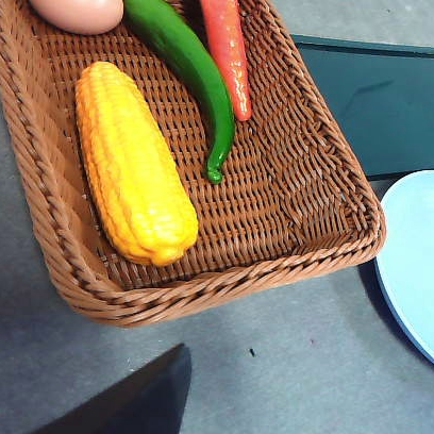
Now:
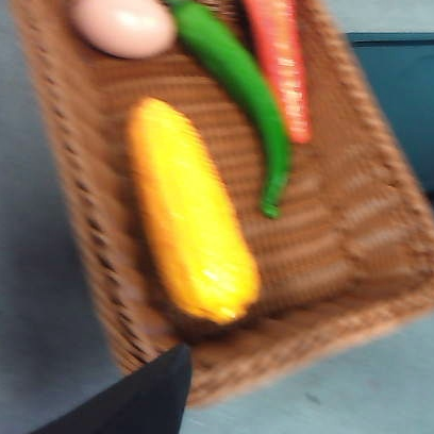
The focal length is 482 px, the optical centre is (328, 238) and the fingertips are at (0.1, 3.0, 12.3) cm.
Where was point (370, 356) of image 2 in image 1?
[311, 316]
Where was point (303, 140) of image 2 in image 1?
[248, 116]
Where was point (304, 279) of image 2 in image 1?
[248, 240]
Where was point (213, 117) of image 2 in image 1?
[160, 92]
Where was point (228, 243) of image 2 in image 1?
[170, 188]
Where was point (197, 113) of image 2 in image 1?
[144, 87]
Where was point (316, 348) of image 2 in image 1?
[254, 279]
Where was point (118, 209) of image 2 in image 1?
[63, 161]
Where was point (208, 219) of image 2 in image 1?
[153, 165]
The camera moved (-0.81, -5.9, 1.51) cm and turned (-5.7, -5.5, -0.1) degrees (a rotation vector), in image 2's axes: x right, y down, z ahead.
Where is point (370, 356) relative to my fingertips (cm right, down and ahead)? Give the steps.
In image 1: (311, 316)
Lens distortion: small
With the camera's turn undone = (311, 316) rotated by (5.7, 5.5, 0.1) degrees = (357, 267)
Disparity in y = 267 - 356 = -89 px
Pixels from centre = 267 - 238 = 29 px
Depth = (focal length * move down - pixels from centre * move ahead) / disparity = (482 * (-5.9) - 29 * 1.51) / (-89) = (-2843.8 - 43.79) / (-89) = -2887.59 / (-89) = 32.4 cm
Right of the camera = (x - centre x) * depth / focal length = (370 - 328) * 32.4 / 482 = 2.8 cm
Down from the camera = (y - centre y) * depth / focal length = (356 - 238) * 32.4 / 482 = 7.9 cm
Offset = (right, down, depth) - fingertips = (2.8, 7.9, 32.4) - (0.1, 3.0, 12.3) = (2.7, 4.9, 20.1) cm
Between the fingers? no
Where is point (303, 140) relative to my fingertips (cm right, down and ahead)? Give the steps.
In image 1: (248, 116)
Lens distortion: small
With the camera's turn undone = (248, 116) rotated by (5.7, 5.5, 0.1) degrees = (294, 65)
Disparity in y = 65 - 140 = -75 px
Pixels from centre = 65 - 238 = -173 px
Depth = (focal length * move down - pixels from centre * move ahead) / disparity = (482 * (-5.9) - (-173) * 1.51) / (-75) = (-2843.8 - (-261.23)) / (-75) = -2582.57 / (-75) = 34.4 cm
Right of the camera = (x - centre x) * depth / focal length = (303 - 328) * 34.4 / 482 = -1.8 cm
Down from the camera = (y - centre y) * depth / focal length = (140 - 238) * 34.4 / 482 = -7.0 cm
Offset = (right, down, depth) - fingertips = (-1.8, -7.0, 34.4) - (0.1, 3.0, 12.3) = (-1.9, -10.0, 22.1) cm
Between the fingers? no
